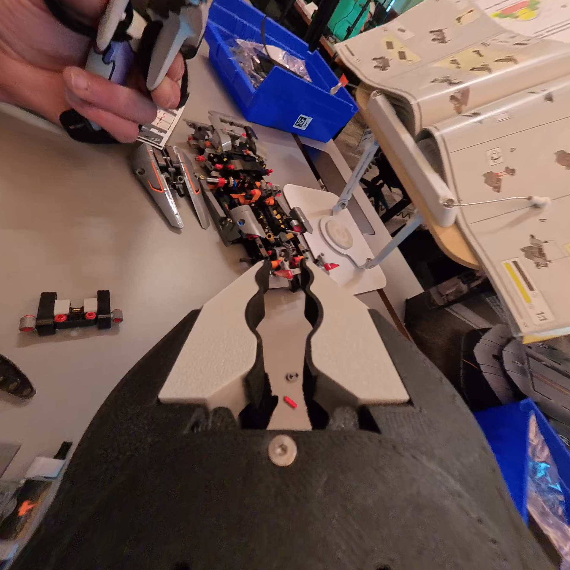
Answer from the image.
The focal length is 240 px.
Input: At what distance from the camera does the tabletop at (92, 240) appear in inches? Tell me briefly.
Output: The distance between the lens and the tabletop at (92, 240) is 8.4 inches.
Input: Depth to the chassis at (246, 213), please. Use inches. Tell me briefly.
Output: Along the camera's viewing axis, the chassis at (246, 213) is 10.6 inches out.
Input: Quick one: depth of point (8, 58) in inches? Tell me briefly.
Output: The z-distance from the camera to point (8, 58) is 6.8 inches.
Input: Give an estimate of the distance between the tabletop at (92, 240) and the chassis at (246, 213). Use inches. Tell me briefly.
Output: The Euclidean distance from the tabletop at (92, 240) to the chassis at (246, 213) measures 5.8 inches.
Input: How do point (3, 518) and point (314, 355) compare, which is closer to the camera? Tell me briefly.
Output: Comparing point (3, 518) and point (314, 355), the smaller distance from the camera belongs to point (314, 355).
Input: What's the distance from my viewpoint to point (389, 184) in inches? Tell me briefly.
Output: The estimated depth of point (389, 184) from the camera is 88.0 inches.
Input: Which is the far one, point (442, 451) or point (260, 60)? Tell me briefly.
Output: Of point (442, 451) and point (260, 60), the one with the larger depth is point (260, 60).
